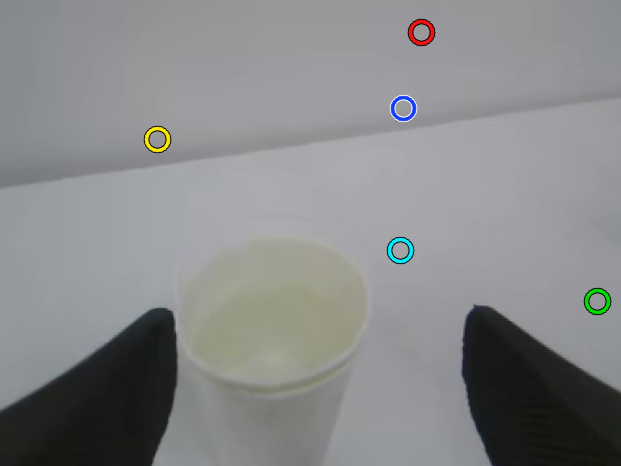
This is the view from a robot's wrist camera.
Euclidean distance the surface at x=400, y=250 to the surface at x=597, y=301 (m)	0.121
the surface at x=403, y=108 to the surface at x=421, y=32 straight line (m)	0.077
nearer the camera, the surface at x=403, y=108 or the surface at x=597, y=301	surface at x=597, y=301
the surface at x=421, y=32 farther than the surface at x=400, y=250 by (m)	0.113
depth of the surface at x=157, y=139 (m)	0.412
